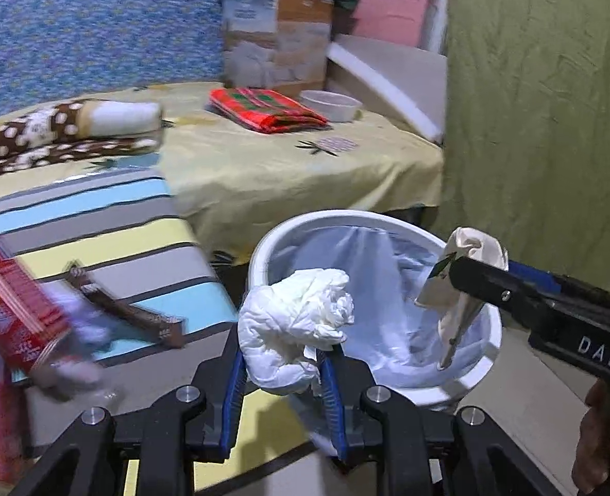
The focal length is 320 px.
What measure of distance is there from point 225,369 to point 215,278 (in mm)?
180

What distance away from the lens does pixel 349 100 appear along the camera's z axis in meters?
1.15

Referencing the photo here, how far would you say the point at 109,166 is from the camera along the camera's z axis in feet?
1.79

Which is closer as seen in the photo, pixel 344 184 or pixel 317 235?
pixel 317 235

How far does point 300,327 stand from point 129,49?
1443 millimetres

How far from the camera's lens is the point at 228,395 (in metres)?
0.08

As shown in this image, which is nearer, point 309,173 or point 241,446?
point 241,446

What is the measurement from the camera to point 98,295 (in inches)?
6.38

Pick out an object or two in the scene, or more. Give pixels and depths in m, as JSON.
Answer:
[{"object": "tissue", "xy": [297, 333], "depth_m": 0.093}, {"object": "bin", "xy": [268, 246], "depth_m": 0.287}, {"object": "striped table", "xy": [165, 241], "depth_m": 0.277}]

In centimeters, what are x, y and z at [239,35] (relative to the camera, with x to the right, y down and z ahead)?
(-25.6, -88.4, 108.6)

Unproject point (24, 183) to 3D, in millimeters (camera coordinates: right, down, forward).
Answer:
(-567, -134, 446)

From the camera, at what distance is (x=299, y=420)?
169mm

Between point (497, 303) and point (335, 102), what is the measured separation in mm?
1182

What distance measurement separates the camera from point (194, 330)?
207mm

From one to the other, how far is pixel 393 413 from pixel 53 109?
0.82 meters

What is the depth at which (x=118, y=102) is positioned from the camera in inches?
22.30

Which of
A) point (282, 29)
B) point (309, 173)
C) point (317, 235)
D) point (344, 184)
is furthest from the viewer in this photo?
point (282, 29)

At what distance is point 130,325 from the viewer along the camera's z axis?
0.582ft
